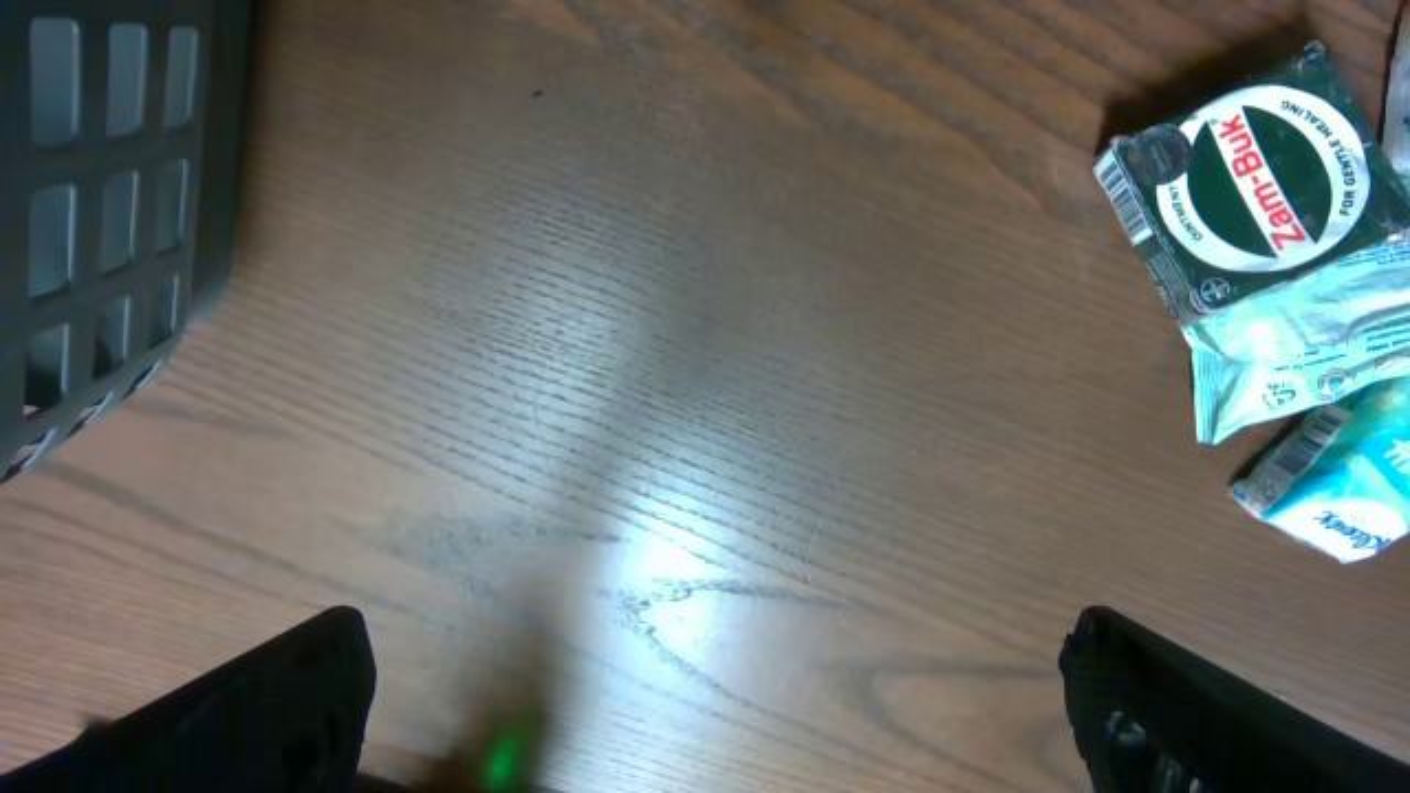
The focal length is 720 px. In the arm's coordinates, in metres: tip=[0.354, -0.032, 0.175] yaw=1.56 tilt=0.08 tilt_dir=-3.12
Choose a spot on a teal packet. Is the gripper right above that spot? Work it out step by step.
Teal packet: pixel (1325, 487)
Spot straight below the gripper: (709, 309)
Error right in the image ≈ 0.226 m
Error up in the image ≈ -0.057 m
Image right, in the arm's axes = (cos(yaw), sin(yaw)) = (cos(1.56), sin(1.56)) = (0.011, 1.000)
Image up, in the arm's axes = (-sin(yaw), cos(yaw)) = (-1.000, 0.011)
Move = error right × image right + error up × image up = 0.226 × (0.011, 1.000) + (-0.057) × (-1.000, 0.011) = (0.059, 0.225) m
New position = tip + move = (0.354, -0.032) + (0.059, 0.225) = (0.413, 0.193) m
Length of the move = √(0.059² + 0.225²) = 0.233 m
Lined up (within 0.02 m)? 0.233 ≥ 0.02, so no
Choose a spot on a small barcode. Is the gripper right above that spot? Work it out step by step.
Small barcode: pixel (1124, 197)
Spot straight below the gripper: (709, 309)
Error right in the image ≈ 0.134 m
Error up in the image ≈ 0.044 m
Image right, in the arm's axes = (cos(yaw), sin(yaw)) = (cos(1.56), sin(1.56)) = (0.011, 1.000)
Image up, in the arm's axes = (-sin(yaw), cos(yaw)) = (-1.000, 0.011)
Move = error right × image right + error up × image up = 0.134 × (0.011, 1.000) + 0.044 × (-1.000, 0.011) = (-0.043, 0.134) m
New position = tip + move = (0.354, -0.032) + (-0.043, 0.134) = (0.311, 0.102) m
Length of the move = √((-0.043)² + 0.134²) = 0.141 m
Lined up (within 0.02 m)? 0.141 ≥ 0.02, so no
